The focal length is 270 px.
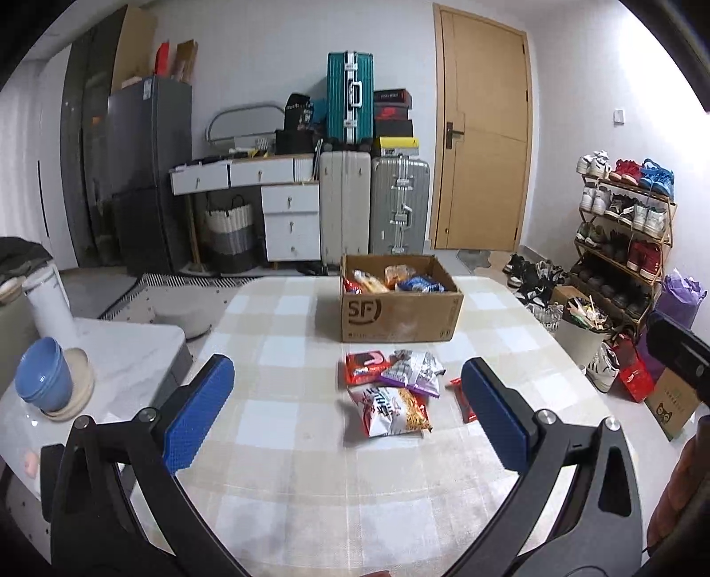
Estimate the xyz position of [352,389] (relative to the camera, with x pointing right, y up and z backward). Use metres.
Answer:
(0.009, -0.178, -0.425)

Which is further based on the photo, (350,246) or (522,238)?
(522,238)

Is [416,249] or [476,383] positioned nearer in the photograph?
[476,383]

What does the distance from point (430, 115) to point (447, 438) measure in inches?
99.51

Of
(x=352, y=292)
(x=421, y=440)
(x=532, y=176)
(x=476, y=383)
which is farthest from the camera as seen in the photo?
(x=532, y=176)

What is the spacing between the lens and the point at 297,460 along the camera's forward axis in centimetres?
30.1

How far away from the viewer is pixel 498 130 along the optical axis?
214.2 cm

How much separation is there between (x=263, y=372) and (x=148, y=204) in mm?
2188

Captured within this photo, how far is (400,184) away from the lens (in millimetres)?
1766

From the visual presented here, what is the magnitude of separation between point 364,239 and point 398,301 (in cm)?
146.1

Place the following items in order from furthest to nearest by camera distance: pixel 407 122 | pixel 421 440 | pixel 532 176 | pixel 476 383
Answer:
1. pixel 532 176
2. pixel 407 122
3. pixel 421 440
4. pixel 476 383

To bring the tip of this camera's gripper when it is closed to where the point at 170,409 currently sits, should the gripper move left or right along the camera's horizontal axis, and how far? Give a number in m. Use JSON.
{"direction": "left", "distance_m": 0.057}

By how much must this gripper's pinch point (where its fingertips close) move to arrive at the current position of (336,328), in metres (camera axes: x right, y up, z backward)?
(-0.023, -0.067, -0.447)

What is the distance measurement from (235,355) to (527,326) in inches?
26.68

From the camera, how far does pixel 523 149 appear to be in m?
2.219

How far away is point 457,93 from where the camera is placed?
1.981 metres

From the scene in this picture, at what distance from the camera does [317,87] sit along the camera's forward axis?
1.945 metres

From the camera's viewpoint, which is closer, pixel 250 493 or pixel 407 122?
pixel 250 493

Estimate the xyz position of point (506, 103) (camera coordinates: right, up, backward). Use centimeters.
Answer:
(163.2, 180.7, -201.1)

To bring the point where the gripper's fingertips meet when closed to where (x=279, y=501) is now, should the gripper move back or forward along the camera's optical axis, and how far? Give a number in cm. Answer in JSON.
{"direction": "forward", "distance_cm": 11.3}

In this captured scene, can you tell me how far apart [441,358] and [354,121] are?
1.803 metres

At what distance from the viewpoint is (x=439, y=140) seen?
85.72 inches

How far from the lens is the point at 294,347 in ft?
1.690

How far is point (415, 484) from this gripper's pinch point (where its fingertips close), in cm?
28.0

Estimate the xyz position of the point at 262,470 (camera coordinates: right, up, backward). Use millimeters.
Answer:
(-110, -247, -281)

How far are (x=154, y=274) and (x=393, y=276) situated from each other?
7.473 feet

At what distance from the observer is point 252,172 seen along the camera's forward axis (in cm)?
176.3
